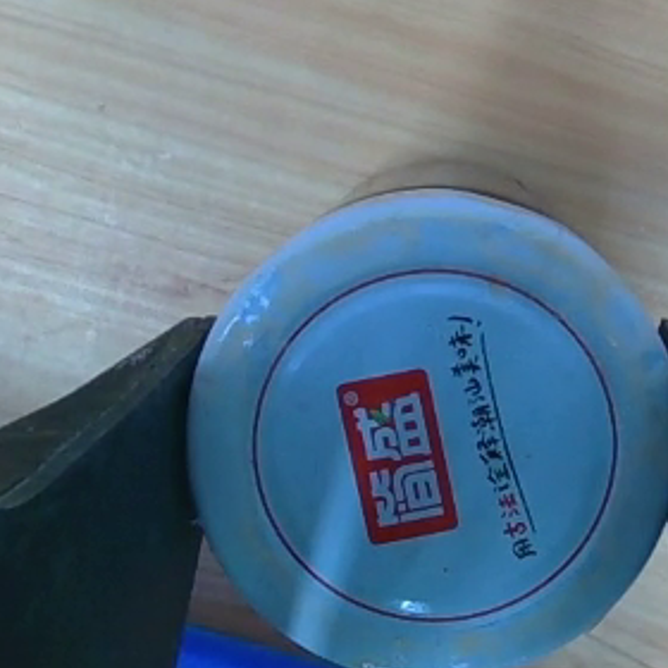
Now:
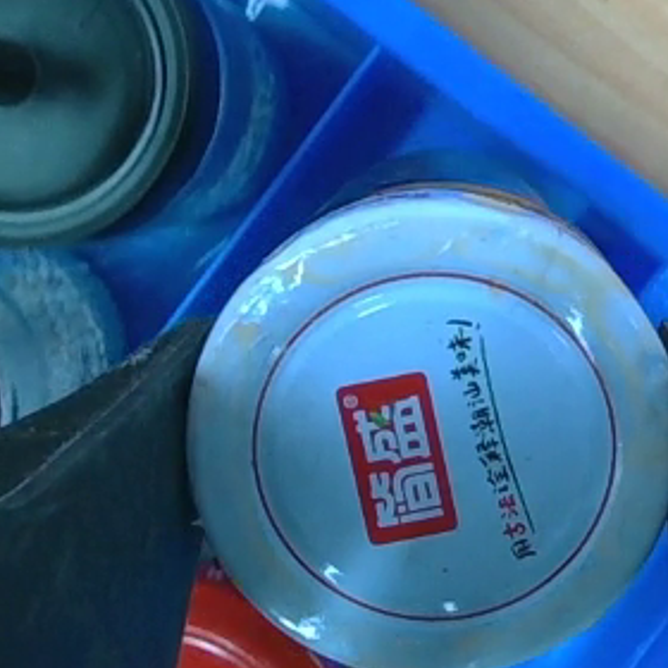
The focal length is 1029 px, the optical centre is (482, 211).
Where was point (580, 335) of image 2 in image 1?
moved
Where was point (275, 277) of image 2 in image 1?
moved
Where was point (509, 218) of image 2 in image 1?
moved
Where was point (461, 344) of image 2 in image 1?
moved
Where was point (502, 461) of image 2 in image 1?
moved
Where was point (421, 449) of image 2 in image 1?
moved
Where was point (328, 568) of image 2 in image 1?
moved
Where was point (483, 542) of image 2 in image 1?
moved
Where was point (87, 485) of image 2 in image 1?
on the gripper
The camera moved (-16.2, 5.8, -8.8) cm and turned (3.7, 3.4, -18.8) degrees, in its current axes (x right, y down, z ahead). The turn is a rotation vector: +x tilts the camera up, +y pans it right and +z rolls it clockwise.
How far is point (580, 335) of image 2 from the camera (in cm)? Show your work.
Same point in image 1: it moved, so can't triangulate
Depth by eye ~ 12.4 cm
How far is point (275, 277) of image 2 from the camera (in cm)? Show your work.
Same point in image 1: it moved, so can't triangulate
Depth by eye ~ 12.4 cm
